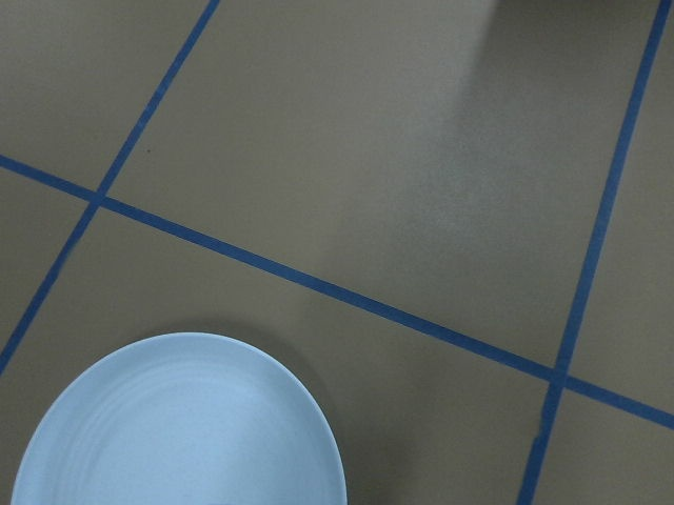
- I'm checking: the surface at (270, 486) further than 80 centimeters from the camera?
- No.
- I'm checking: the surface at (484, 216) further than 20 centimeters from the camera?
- Yes.
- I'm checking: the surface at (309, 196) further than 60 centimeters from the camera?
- No.
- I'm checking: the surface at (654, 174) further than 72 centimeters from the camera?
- No.
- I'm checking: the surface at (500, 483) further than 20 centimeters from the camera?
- Yes.
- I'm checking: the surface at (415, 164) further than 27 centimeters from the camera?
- Yes.
